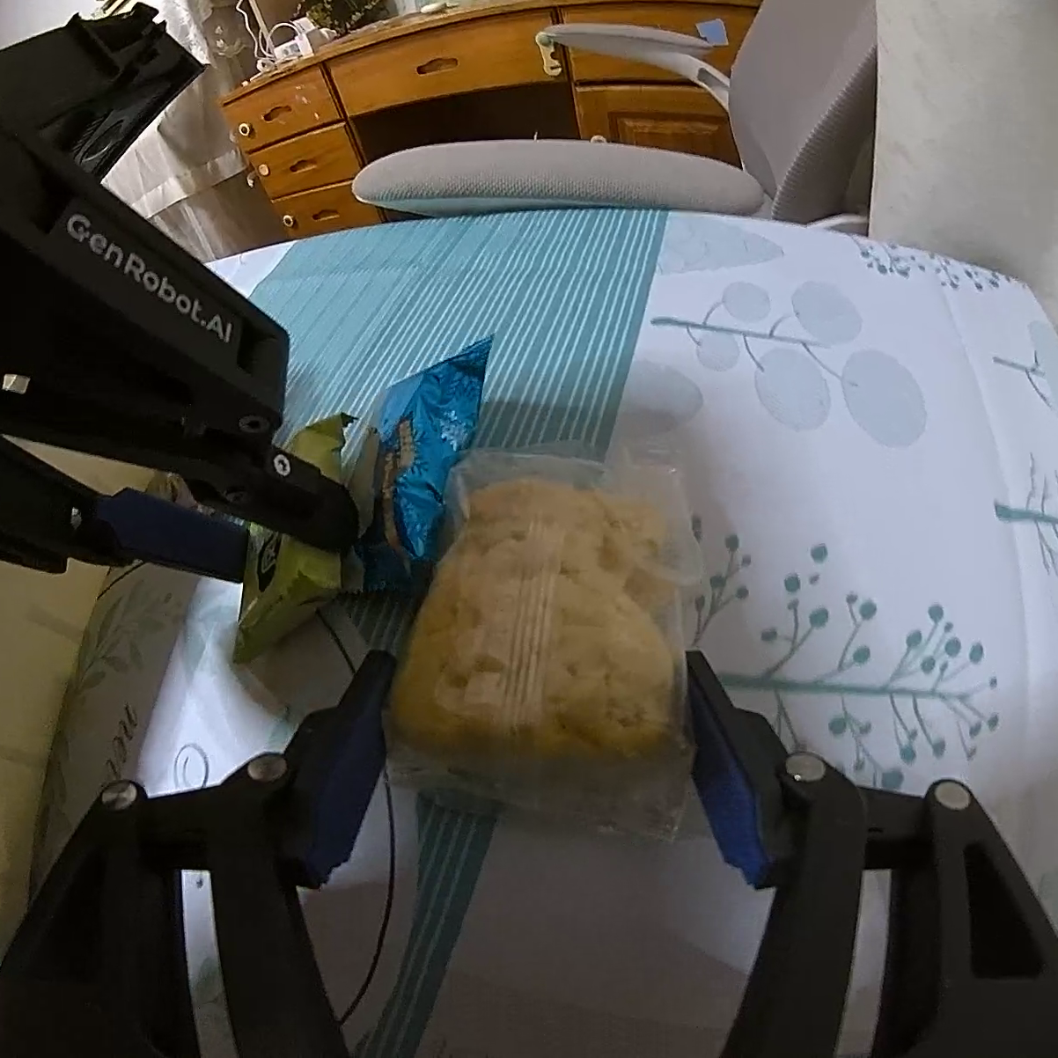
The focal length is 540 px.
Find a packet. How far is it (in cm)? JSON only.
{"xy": [540, 690], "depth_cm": 10.2}
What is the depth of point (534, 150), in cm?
25.0
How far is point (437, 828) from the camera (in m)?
0.118
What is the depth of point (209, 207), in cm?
103.4
